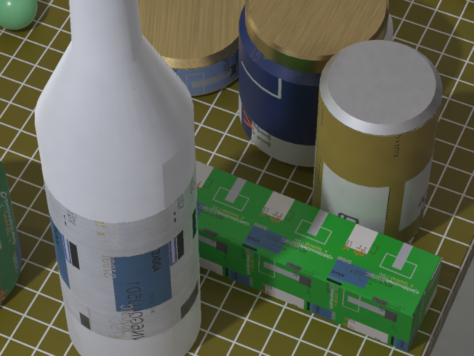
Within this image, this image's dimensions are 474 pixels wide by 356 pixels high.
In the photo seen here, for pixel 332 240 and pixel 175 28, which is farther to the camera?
pixel 175 28

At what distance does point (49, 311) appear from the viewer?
0.933 m

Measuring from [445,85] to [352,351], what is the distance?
20.4 centimetres

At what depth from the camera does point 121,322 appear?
86.2 centimetres

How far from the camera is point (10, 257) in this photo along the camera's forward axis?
3.006 feet

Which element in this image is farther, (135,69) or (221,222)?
(221,222)

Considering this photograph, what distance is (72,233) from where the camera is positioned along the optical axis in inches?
31.85

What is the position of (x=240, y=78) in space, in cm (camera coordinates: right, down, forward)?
(0.2, -5.9, 97.6)

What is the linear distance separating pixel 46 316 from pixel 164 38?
19.2cm

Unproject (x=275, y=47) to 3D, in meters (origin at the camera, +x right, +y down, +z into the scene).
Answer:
(0.021, -0.073, 0.917)

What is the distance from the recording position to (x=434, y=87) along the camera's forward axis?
873mm

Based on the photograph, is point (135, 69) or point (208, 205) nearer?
point (135, 69)

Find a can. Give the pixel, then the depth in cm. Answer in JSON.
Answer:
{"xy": [195, 39], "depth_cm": 100.8}

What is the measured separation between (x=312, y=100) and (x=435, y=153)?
0.345 feet

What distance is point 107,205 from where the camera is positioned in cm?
77.6

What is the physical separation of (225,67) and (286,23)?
94mm

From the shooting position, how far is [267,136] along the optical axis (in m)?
0.978

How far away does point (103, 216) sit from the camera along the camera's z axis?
784 millimetres
